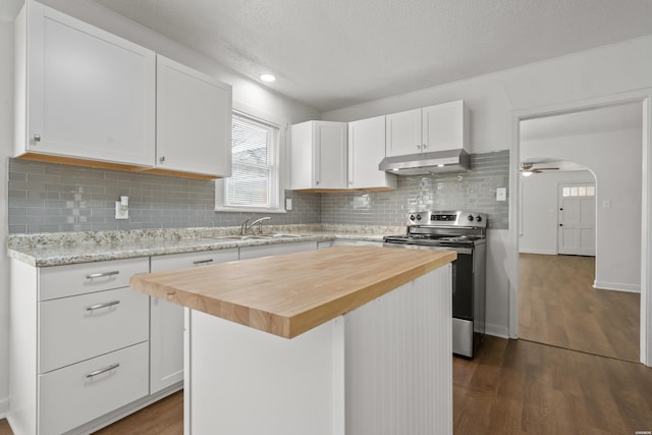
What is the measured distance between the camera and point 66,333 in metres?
1.54

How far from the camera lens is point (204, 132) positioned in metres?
2.48

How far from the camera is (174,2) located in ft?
6.91

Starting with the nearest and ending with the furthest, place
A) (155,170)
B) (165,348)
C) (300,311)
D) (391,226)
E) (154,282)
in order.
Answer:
(300,311)
(154,282)
(165,348)
(155,170)
(391,226)

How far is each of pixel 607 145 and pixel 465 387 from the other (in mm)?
4964

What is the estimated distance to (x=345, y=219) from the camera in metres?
4.18

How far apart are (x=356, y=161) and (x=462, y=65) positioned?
54.5 inches

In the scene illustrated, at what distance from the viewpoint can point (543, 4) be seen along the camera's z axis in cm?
212

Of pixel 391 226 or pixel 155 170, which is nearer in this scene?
pixel 155 170

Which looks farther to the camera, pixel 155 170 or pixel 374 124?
pixel 374 124

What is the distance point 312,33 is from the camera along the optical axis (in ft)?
8.09

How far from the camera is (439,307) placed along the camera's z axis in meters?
1.34

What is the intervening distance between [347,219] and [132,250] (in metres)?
2.73

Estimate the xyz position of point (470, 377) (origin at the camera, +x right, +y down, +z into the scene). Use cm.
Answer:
(101, 113, 229)

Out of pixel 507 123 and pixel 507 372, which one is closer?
pixel 507 372

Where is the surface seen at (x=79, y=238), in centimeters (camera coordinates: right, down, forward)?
(-155, 14, 206)

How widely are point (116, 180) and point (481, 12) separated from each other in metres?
2.75

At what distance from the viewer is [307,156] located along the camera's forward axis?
3.71 metres

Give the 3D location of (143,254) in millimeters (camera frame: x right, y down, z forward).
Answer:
(-1007, 202, 1792)

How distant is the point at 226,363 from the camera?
0.95 meters

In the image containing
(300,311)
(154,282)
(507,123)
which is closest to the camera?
(300,311)

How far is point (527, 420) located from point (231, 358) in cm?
177

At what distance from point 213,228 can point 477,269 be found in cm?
233
